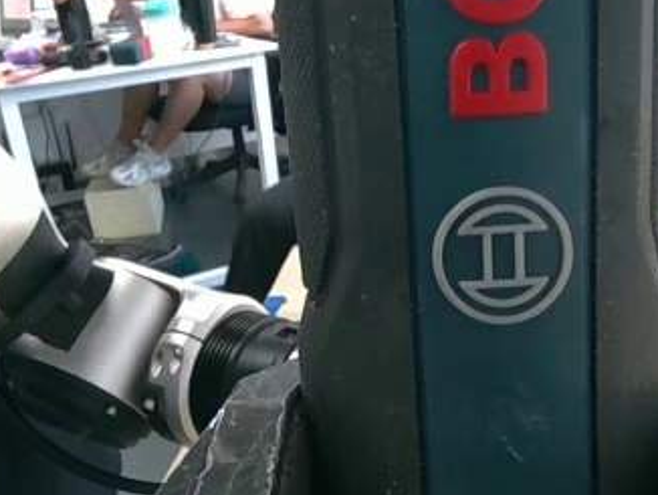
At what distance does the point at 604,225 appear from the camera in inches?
2.54

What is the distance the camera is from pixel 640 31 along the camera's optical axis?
63 mm

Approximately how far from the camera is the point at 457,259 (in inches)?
2.57

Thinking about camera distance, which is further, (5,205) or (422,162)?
(5,205)

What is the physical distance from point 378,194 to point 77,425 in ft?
0.937

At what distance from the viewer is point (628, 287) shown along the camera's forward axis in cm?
6.6

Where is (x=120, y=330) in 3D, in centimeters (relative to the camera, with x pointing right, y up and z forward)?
(-7.8, -3.2, 31.0)

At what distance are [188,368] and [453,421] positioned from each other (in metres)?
0.239

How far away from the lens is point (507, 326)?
6.6 cm

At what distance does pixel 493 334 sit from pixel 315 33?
29 millimetres

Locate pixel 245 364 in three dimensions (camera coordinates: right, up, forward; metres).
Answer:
(-0.029, -0.043, 0.293)

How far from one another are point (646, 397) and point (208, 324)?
24.7cm

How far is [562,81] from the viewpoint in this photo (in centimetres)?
6.2

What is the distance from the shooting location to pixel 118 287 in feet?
1.041

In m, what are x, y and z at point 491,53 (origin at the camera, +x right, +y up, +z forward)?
(0.013, 0.015, 0.062)

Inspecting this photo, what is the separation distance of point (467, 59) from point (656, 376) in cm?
3.4

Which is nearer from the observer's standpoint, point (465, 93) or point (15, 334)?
point (465, 93)

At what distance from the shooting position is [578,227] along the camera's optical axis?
64mm

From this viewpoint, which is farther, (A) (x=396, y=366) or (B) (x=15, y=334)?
(B) (x=15, y=334)

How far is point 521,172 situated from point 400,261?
0.041 ft

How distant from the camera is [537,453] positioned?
0.068 m
